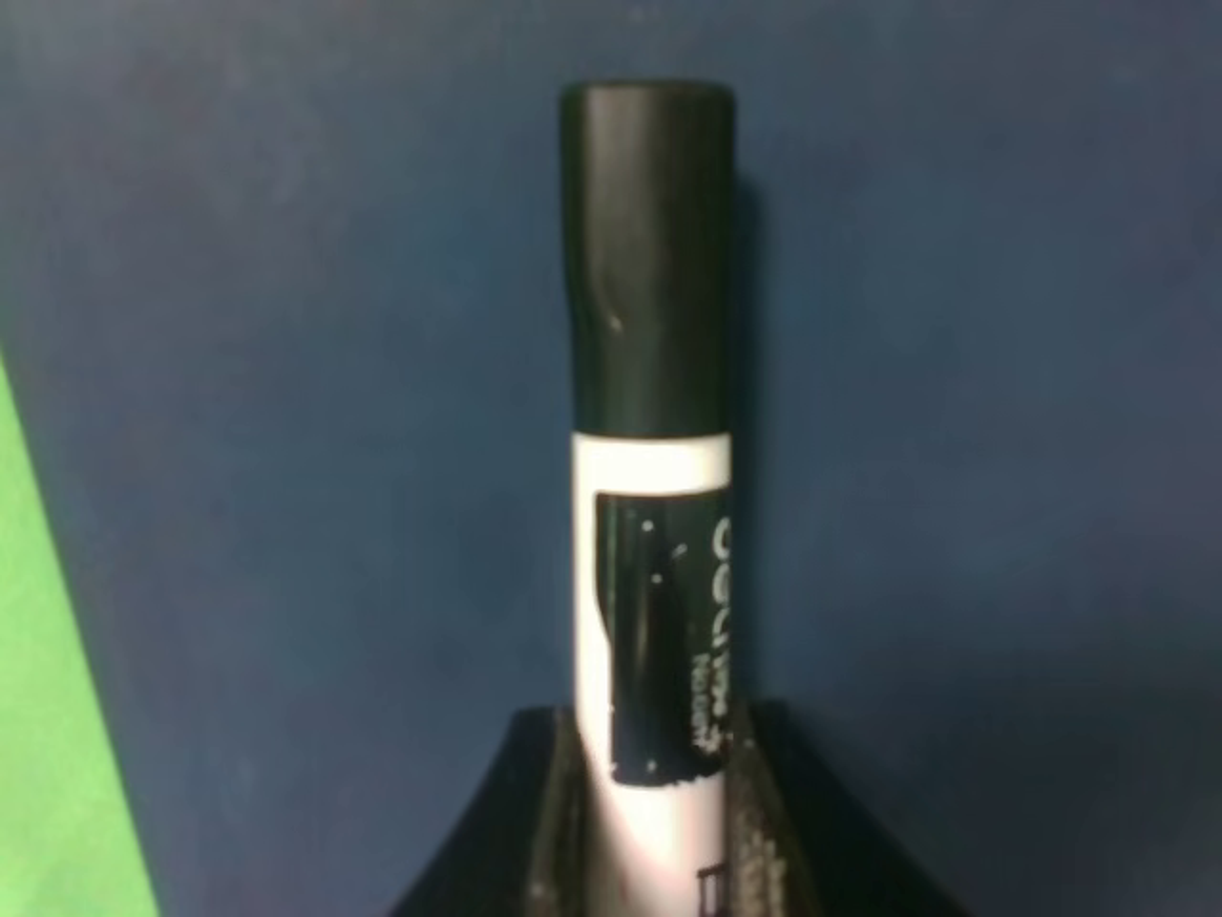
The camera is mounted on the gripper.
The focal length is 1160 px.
From this photo, how wide is the black cap seen at (646, 148)?
Answer: 1.5cm
Camera-to-black cap seen at (646, 148) range?
Answer: 10.5cm
